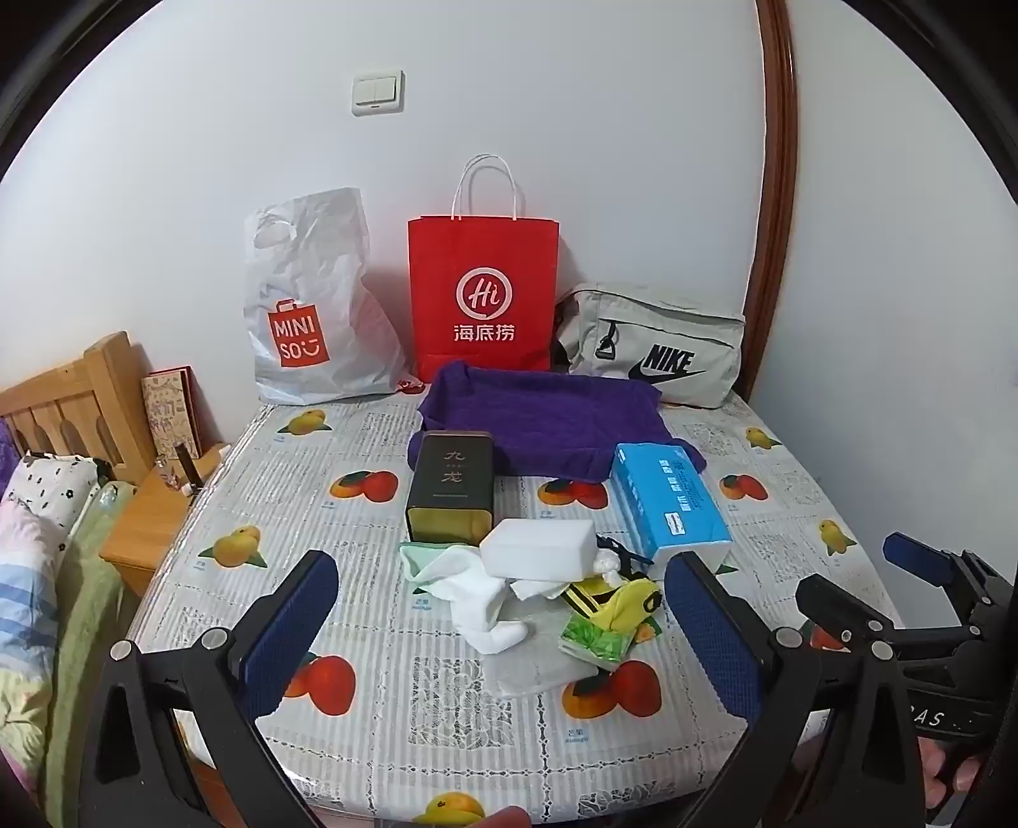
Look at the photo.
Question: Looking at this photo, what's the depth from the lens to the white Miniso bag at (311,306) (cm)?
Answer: 46.3

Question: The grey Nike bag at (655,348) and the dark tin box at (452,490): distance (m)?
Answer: 0.436

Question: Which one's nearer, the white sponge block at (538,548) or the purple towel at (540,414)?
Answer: white sponge block

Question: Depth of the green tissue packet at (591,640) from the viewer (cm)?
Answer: 27.3

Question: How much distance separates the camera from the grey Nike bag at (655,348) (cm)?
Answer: 60.0

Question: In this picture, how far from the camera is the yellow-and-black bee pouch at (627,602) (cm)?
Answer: 26.7

